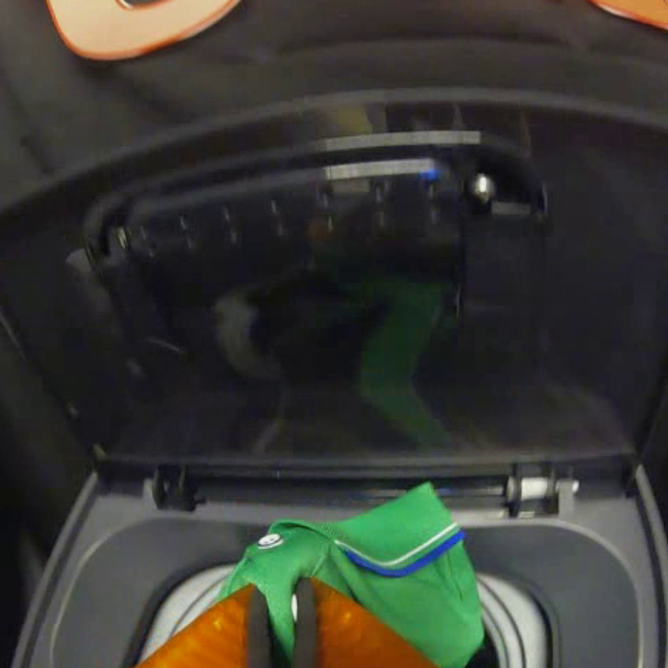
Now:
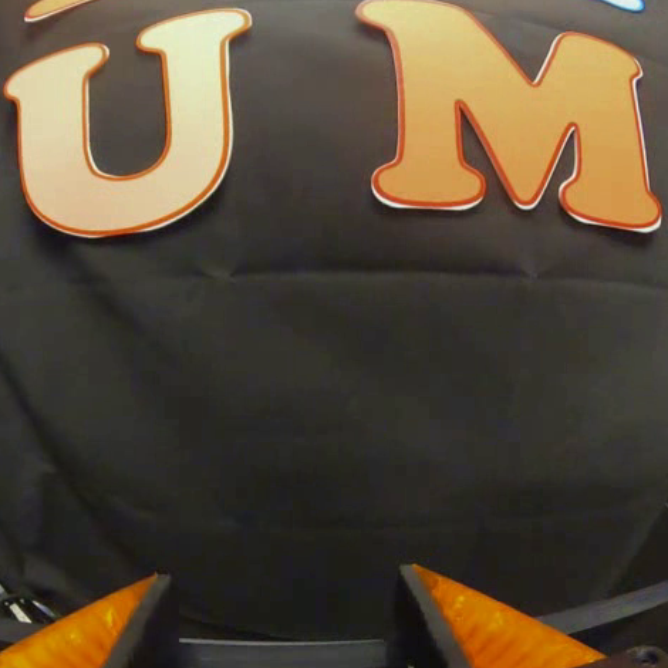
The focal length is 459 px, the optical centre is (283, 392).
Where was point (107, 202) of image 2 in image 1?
[143, 25]
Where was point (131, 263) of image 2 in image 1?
[175, 66]
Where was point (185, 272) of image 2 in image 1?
[231, 63]
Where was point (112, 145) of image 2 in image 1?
out of view
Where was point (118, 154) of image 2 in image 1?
out of view
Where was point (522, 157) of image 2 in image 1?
out of view
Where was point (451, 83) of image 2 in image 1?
out of view
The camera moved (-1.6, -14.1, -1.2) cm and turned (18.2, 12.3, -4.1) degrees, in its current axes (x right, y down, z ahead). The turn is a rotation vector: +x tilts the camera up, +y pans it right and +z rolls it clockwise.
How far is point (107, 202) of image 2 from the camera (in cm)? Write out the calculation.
In image 1: (143, 25)
Lens distortion: too large to triangulate
Depth ≈ 46.3 cm
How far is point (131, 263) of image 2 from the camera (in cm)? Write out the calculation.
In image 1: (175, 66)
Lens distortion: too large to triangulate
Depth ≈ 49.4 cm
